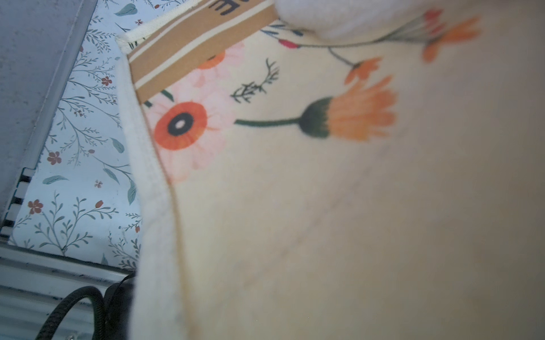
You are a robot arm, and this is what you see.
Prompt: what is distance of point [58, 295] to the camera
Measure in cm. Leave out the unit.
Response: 24.0

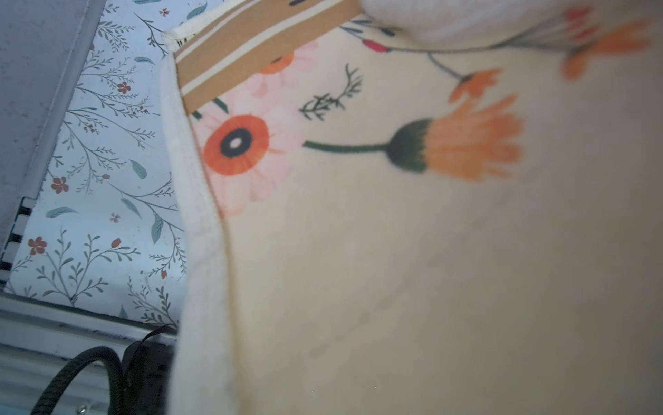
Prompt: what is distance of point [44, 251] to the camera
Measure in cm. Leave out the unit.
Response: 24.7

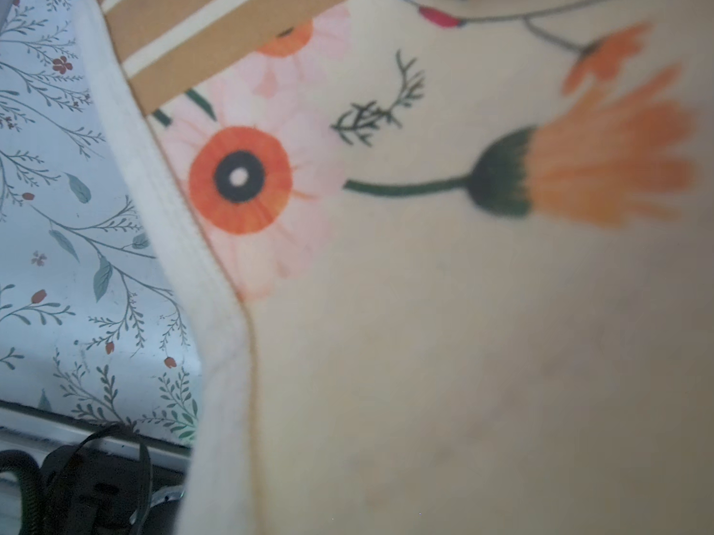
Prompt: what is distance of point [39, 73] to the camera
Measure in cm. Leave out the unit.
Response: 23.4

